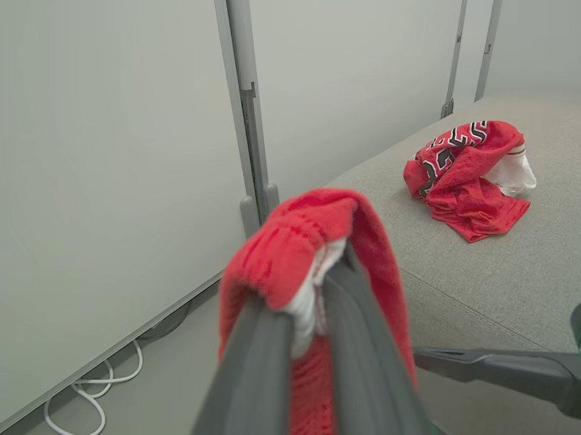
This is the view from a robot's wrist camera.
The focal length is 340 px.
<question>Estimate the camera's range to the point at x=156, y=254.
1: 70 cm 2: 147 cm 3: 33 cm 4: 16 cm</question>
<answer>1</answer>
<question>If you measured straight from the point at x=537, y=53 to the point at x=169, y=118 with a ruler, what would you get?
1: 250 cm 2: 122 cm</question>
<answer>2</answer>
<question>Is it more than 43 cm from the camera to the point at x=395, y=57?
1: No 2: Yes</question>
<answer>2</answer>
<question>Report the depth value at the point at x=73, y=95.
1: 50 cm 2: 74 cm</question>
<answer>1</answer>
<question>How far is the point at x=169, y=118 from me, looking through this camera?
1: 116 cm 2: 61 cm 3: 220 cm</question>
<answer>2</answer>
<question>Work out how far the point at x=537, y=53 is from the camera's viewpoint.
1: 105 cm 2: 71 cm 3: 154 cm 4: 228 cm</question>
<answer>1</answer>
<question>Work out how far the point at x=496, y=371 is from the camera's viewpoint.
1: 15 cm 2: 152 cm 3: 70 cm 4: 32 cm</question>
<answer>1</answer>
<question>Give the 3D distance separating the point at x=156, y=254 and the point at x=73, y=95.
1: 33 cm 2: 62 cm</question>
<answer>1</answer>
